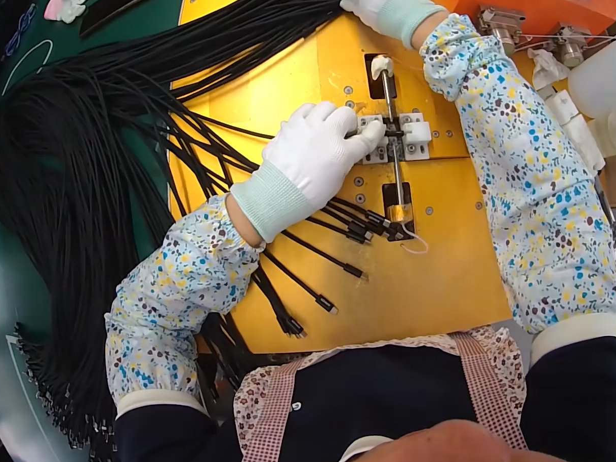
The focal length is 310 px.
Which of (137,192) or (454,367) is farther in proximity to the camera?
(137,192)

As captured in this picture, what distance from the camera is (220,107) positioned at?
32.6cm

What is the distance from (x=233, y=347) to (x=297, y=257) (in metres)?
0.133

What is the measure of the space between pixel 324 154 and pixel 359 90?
0.136 meters

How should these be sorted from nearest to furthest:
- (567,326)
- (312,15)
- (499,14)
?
(567,326), (499,14), (312,15)

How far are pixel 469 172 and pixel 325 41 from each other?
0.739 ft

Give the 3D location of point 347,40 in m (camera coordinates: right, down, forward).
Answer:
(0.042, -0.222, 0.312)

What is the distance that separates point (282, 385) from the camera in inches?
10.29

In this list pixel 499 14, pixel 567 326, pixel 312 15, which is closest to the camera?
pixel 567 326

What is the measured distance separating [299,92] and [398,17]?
13.5 centimetres

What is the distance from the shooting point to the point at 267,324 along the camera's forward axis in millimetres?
323

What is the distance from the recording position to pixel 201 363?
334 millimetres

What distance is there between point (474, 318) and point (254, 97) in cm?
35.8

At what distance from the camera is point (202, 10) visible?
32.5 centimetres

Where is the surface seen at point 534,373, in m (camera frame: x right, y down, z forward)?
(0.155, 0.105, 0.158)

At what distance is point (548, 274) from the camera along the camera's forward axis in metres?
0.172

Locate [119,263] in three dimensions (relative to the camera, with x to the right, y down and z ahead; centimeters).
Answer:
(-22.5, 4.1, 31.8)

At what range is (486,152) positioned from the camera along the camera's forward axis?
0.788ft

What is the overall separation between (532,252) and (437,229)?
0.117m

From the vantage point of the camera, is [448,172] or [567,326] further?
[448,172]

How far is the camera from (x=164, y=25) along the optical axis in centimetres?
32.7

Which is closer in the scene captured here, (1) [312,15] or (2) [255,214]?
(2) [255,214]

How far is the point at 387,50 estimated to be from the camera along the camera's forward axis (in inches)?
12.29
